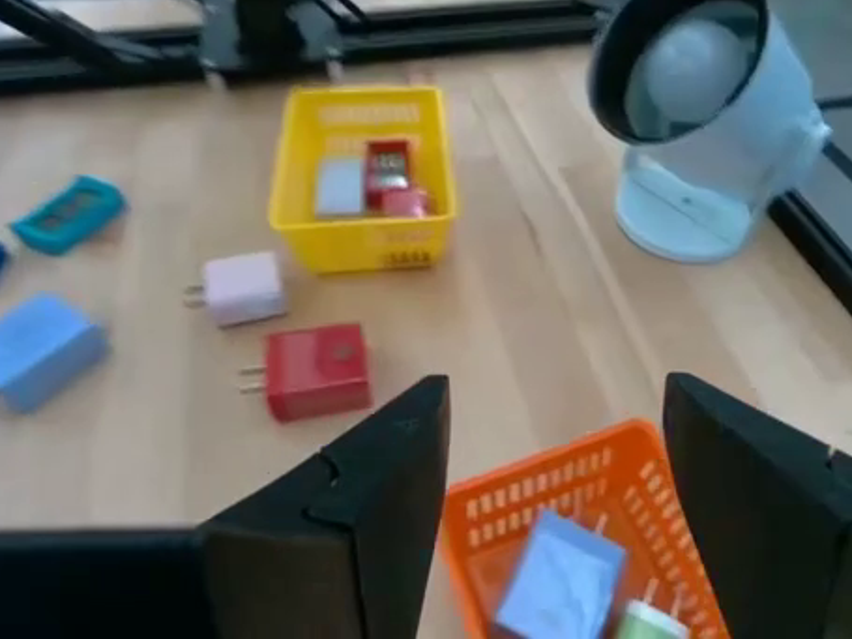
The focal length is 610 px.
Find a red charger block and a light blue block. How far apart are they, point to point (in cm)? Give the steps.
Red charger block: pixel (315, 358), depth ~ 33.8 cm
Light blue block: pixel (45, 341), depth ~ 33.4 cm
Offset across the image ~ 14.9 cm
Depth offset = 33.8 - 33.4 = 0.4 cm
Distance = sqrt(offset across the image**2 + depth offset**2) = sqrt(14.9**2 + 0.4**2) = 14.9 cm
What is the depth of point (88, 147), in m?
0.49
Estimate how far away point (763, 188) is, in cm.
40.1
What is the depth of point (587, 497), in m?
0.31
